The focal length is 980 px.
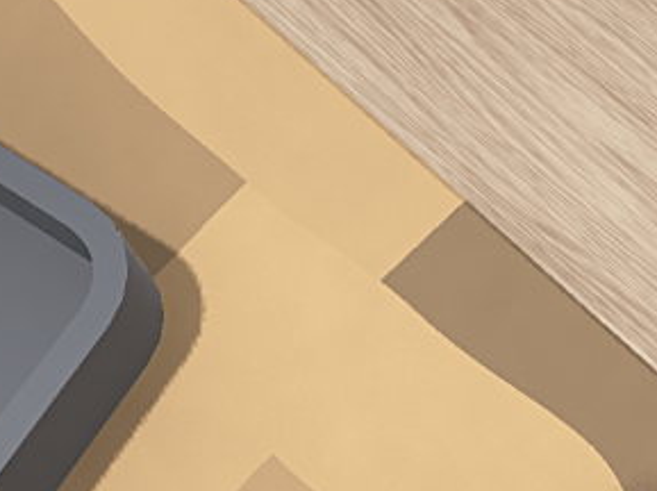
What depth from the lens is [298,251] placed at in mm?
272

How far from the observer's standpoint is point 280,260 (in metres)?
0.27

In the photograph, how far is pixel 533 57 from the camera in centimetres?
103.2

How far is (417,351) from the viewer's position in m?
0.26

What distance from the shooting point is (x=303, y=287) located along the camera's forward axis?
0.27 meters

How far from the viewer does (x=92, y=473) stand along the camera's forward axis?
255mm

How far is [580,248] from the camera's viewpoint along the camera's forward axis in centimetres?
95.9

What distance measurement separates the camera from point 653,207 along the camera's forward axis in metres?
0.97

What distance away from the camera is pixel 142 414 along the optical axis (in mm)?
259
